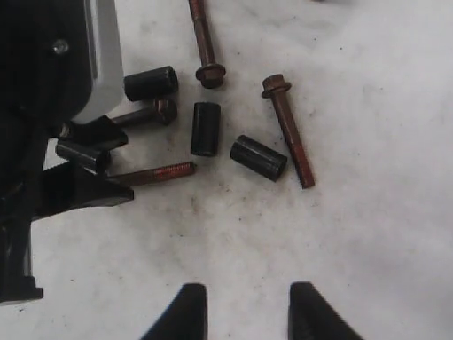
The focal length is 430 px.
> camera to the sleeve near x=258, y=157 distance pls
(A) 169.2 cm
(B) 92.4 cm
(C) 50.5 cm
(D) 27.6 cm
D
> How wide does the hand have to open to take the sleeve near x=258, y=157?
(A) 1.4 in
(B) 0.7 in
B
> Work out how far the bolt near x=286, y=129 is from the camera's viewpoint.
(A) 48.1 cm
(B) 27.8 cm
B
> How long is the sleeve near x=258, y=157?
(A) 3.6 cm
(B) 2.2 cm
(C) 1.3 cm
A
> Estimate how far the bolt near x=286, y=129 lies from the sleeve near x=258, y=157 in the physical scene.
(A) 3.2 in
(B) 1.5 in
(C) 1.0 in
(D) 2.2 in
C
